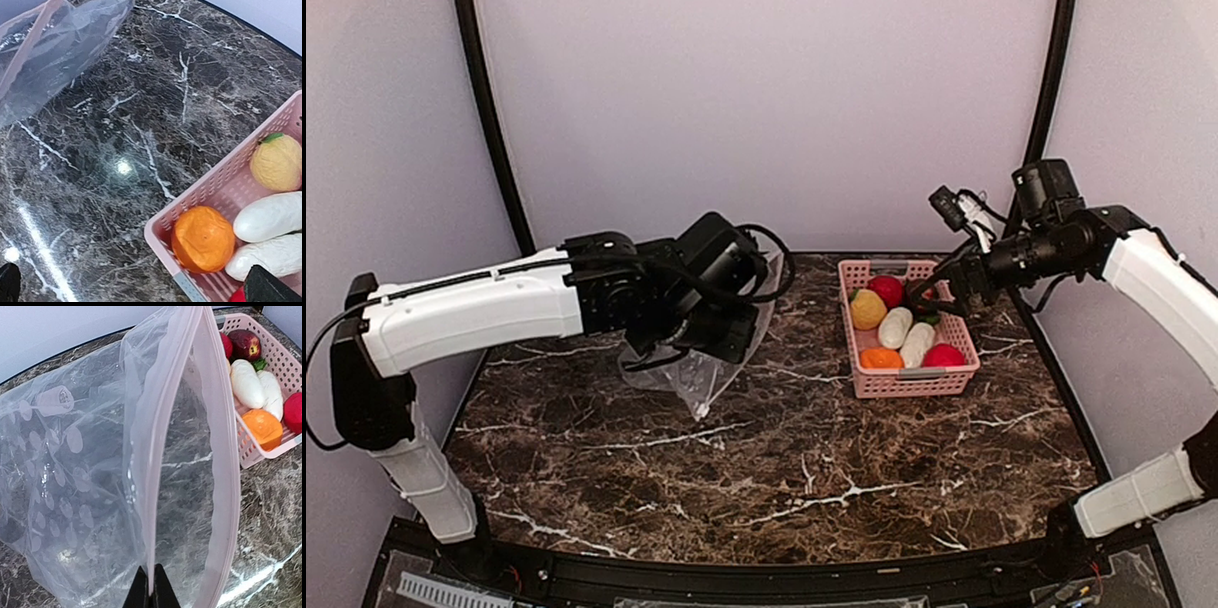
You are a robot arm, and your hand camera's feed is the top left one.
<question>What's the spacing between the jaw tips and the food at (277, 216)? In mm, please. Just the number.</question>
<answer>234</answer>
